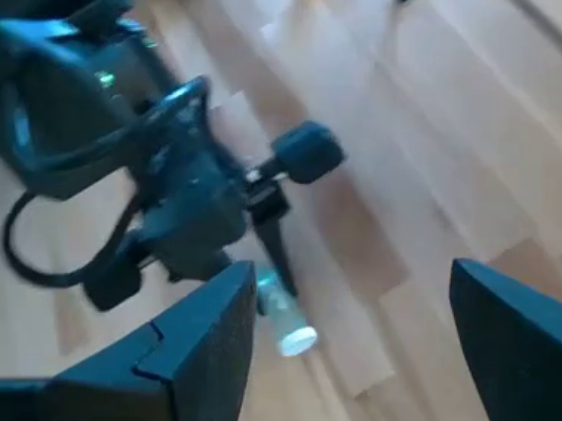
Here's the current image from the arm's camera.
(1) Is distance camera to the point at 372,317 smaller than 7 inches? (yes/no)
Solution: no
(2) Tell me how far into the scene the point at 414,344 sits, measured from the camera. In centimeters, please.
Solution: about 32.2 centimeters
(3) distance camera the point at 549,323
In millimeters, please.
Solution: about 71 millimeters
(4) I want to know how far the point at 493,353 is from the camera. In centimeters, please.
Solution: about 8.4 centimeters
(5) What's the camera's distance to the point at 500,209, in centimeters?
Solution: about 32.3 centimeters
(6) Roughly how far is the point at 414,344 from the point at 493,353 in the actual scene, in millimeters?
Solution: about 252 millimeters
